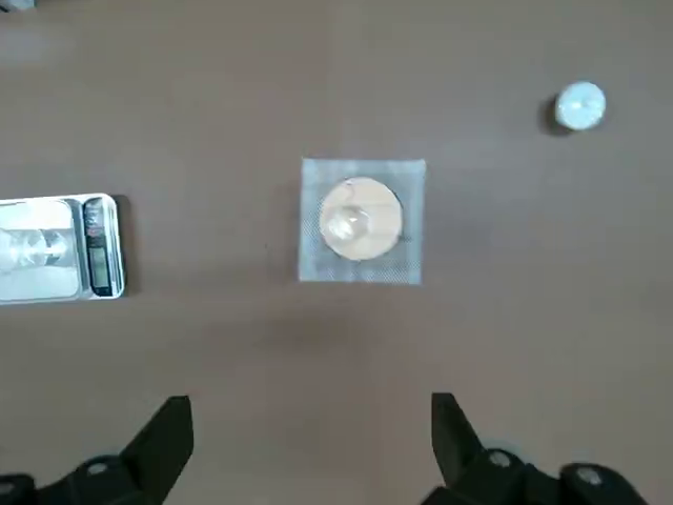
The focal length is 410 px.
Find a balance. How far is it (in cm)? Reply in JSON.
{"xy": [59, 241], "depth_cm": 56.0}
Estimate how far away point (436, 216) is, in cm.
52.8
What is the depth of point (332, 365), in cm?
56.5
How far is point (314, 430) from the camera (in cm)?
57.7
